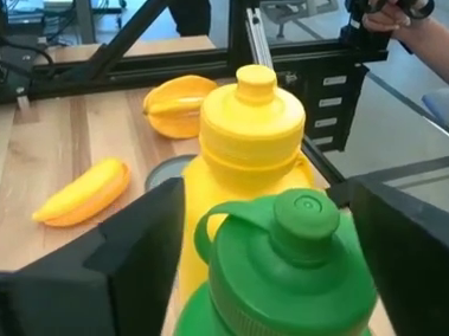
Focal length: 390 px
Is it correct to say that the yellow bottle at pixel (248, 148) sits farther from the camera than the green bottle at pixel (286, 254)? yes
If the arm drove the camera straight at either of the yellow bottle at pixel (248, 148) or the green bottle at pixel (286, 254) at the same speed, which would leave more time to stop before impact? the yellow bottle
